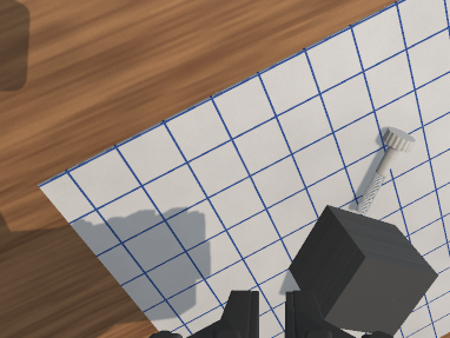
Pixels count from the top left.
[INFO] side offset from the fingertips to the bolt at pixel 386,160: 5.4 centimetres right
[INFO] finger alignment to the surface at 136,101: 5.3 centimetres left, 3.7 centimetres up
[INFO] the surface at 193,198 sideways distance from gripper: 3.6 centimetres left
[INFO] required lateral move for the block at pixel 362,272: Right
[INFO] tool tip to the block at pixel 362,272 along axis: 8.4 centimetres
